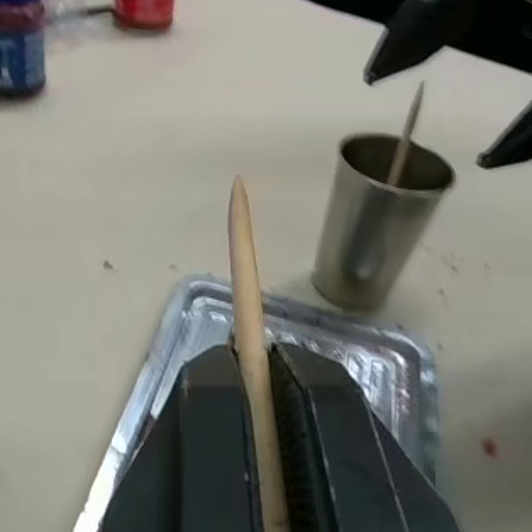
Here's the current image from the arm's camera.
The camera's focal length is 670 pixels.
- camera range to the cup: 0.348 metres
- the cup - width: 0.052 metres
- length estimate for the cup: 0.098 metres
